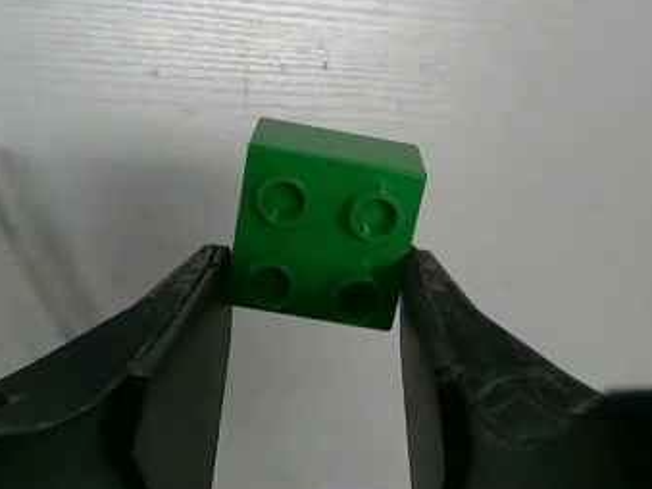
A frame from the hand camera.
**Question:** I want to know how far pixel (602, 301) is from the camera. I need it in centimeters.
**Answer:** 34.7 centimetres

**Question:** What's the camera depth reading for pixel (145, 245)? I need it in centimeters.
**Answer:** 30.6 centimetres

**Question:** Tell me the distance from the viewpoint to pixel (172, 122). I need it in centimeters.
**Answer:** 29.7 centimetres

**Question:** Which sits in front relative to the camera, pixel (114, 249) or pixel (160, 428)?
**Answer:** pixel (160, 428)

